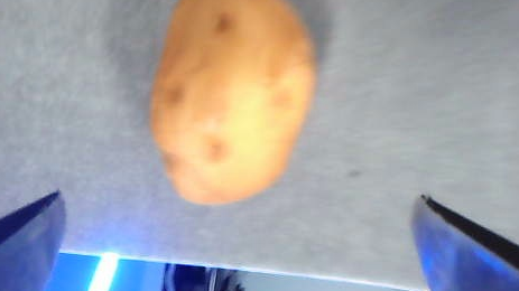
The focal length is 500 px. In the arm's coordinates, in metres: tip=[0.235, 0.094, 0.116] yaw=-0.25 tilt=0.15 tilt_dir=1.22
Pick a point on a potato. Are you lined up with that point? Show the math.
Potato: at (232, 93)
Going straight down, the gripper lands at: (244, 138)
Offset right in the image ~ -0.005 m
Offset up in the image ~ 0.018 m
Image right, in the arm's axes = (cos(yaw), sin(yaw)) = (cos(-0.25), sin(-0.25)) = (0.969, -0.247)
Image up, in the arm's axes = (-sin(yaw), cos(yaw)) = (0.247, 0.969)
Move = offset right * image right + offset up * image up = -0.005 * (0.969, -0.247) + 0.018 * (0.247, 0.969) = (0.000, 0.019) m
Goal = tip + move = (0.235, 0.094) + (0.000, 0.019) = (0.235, 0.113) m
Distance to move = sqrt(0.000**2 + 0.019**2) = 0.019 m
Lined up (within 0.02 m)? 0.019 < 0.02, so yes
